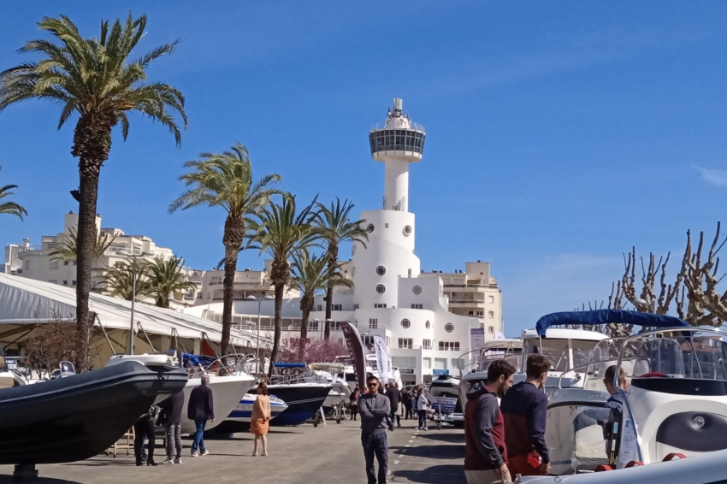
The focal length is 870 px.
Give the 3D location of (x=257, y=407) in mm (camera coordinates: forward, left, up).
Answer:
(19547, 2394, -3721)

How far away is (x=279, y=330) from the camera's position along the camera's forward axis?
151 feet

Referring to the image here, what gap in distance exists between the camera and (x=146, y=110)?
26.5m

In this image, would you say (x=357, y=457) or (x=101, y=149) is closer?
(x=357, y=457)

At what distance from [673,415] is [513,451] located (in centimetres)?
206

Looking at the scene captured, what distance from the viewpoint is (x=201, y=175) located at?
1459 inches

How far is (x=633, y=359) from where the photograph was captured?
10.8 meters

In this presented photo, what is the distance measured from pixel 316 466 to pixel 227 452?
4.15m

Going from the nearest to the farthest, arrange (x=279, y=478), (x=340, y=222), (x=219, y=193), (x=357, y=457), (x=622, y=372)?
(x=622, y=372)
(x=279, y=478)
(x=357, y=457)
(x=219, y=193)
(x=340, y=222)

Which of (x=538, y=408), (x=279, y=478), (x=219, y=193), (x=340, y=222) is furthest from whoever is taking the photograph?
(x=340, y=222)

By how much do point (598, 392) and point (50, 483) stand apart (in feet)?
26.7

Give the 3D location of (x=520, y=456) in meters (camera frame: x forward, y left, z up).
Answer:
(7.83, -1.41, -1.93)

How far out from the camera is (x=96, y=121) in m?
25.0

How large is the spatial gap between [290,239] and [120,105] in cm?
1929

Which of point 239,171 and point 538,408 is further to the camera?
point 239,171

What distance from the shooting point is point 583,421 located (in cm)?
1069

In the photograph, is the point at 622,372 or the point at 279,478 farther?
the point at 279,478

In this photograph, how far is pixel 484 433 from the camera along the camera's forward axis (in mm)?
7488

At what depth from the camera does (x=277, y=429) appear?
2964 cm

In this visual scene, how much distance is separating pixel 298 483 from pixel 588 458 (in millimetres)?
5361

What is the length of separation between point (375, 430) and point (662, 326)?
9.15m

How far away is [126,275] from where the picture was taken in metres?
62.9

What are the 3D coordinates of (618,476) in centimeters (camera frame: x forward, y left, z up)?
(522, -153, -141)
